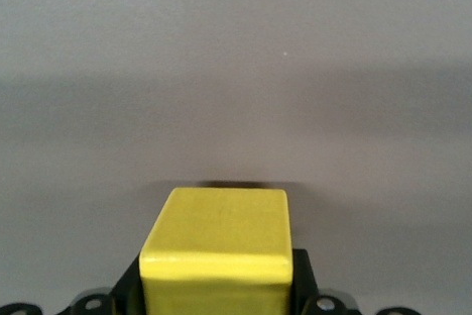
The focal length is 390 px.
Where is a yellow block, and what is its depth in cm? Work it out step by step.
Location: (216, 252)
Opposite edges: (142, 278), (290, 278)
Apparent size = 290 - 142 = 148 px
True size: about 4.8 cm
Depth = focal length * true size / apparent size = 390 * 4.8 / 148 = 12.6 cm
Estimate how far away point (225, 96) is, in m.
0.172
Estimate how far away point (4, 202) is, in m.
0.197
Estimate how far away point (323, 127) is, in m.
0.173
